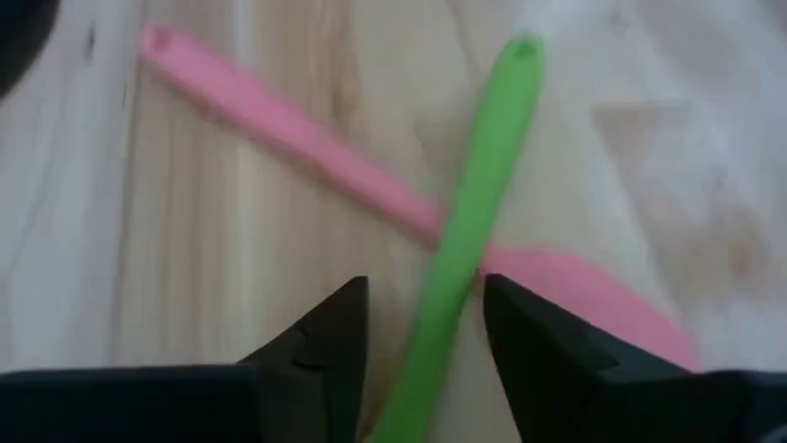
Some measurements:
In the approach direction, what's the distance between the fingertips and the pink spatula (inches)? 0.4
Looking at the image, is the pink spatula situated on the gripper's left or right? right
